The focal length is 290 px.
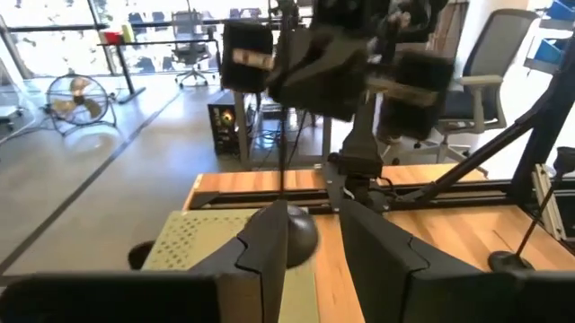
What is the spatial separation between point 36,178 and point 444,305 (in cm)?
320.2

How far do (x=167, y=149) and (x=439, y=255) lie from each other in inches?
117.78

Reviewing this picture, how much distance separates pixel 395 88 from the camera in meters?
0.218

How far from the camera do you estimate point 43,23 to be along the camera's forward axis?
394.9 cm

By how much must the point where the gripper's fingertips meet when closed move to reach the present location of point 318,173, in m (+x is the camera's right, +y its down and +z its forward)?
(0.069, 0.007, 0.697)

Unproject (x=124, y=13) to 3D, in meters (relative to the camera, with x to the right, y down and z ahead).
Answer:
(-2.281, -2.079, 3.972)

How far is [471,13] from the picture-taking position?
11.898ft

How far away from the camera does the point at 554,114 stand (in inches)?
21.89

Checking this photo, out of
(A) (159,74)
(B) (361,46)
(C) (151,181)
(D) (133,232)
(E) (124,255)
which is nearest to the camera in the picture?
(B) (361,46)

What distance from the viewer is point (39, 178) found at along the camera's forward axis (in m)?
2.400

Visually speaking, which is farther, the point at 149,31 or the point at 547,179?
the point at 149,31

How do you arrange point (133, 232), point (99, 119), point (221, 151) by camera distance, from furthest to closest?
point (99, 119) > point (221, 151) > point (133, 232)

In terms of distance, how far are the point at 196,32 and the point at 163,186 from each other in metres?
2.769

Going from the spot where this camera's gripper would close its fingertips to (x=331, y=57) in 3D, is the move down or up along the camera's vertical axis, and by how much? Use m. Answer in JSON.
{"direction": "up", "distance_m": 0.097}

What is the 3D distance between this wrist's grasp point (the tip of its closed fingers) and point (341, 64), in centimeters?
13.8

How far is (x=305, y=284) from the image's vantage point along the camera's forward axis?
51.4cm

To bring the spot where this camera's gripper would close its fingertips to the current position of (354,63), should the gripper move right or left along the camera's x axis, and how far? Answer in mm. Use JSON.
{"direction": "right", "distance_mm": 38}

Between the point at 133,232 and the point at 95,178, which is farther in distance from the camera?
the point at 95,178

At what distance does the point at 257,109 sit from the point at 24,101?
3092 mm

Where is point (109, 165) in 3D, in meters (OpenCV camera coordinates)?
(-1.599, 0.011, 2.557)

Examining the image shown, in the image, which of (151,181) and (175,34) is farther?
(175,34)

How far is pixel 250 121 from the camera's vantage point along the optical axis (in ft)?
8.845

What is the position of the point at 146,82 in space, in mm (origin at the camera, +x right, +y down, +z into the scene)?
(-2217, -1277, 4488)

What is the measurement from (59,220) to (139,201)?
1.640 ft

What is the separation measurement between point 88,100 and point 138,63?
141.7cm

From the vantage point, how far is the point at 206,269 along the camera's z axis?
0.198 ft

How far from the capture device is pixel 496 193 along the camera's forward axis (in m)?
0.688
